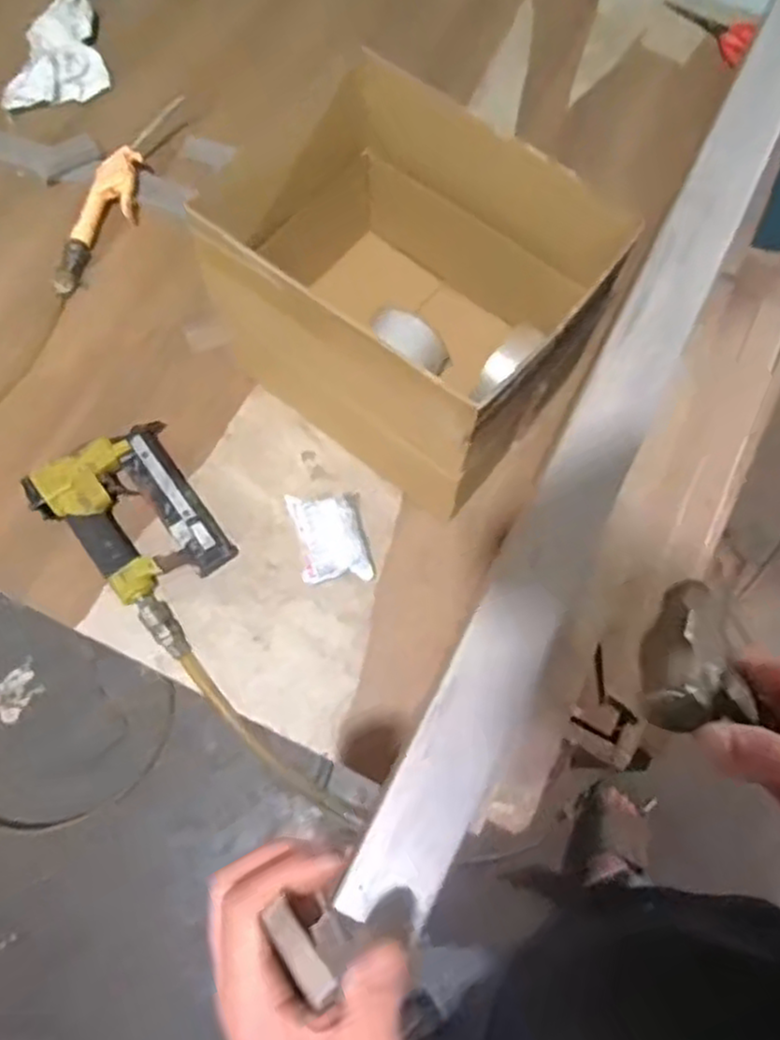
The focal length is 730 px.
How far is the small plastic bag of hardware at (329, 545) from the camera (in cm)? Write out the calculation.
Opposite edges: (284, 496), (373, 579)
True size parallel to the image plane ≈ 12.4 cm
Size in the image = sqrt((373 - 284)^2 + (579 - 496)^2) = 122 px
Distance from the camera = focal length * true size / size in the image = 730 * 12.4 / 122 = 74.2 cm
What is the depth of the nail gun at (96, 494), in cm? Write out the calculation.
Opposite edges: (117, 435), (201, 577)
True size parallel to the image plane ≈ 17.0 cm
Size in the image = sqrt((201 - 117)^2 + (577 - 435)^2) = 165 px
Distance from the camera = focal length * true size / size in the image = 730 * 17.0 / 165 = 75.2 cm
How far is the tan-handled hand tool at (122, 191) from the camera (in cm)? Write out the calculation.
Opposite edges: (182, 96), (61, 298)
True size parallel to the image plane ≈ 28.4 cm
Size in the image = sqrt((182 - 61)^2 + (298 - 96)^2) = 235 px
Distance from the camera = focal length * true size / size in the image = 730 * 28.4 / 235 = 88.2 cm
